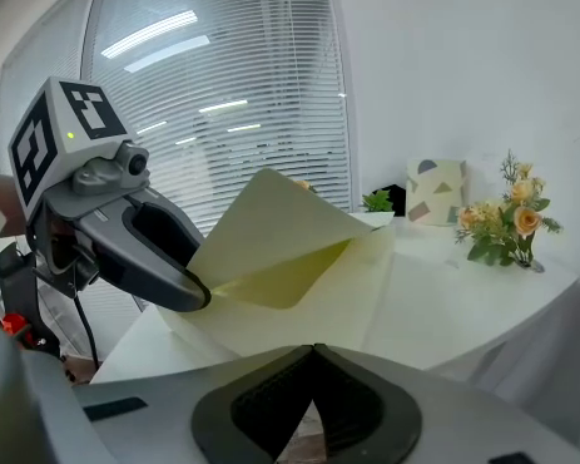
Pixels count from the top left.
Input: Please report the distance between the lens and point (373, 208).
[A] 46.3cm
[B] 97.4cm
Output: A
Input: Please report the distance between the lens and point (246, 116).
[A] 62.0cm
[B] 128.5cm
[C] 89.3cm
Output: A
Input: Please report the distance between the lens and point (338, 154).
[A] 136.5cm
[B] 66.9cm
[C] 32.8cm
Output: B
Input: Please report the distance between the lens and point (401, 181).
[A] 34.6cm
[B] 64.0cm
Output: B
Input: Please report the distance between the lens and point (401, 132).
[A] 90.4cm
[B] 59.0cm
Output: B
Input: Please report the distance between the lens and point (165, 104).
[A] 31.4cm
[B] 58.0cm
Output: B
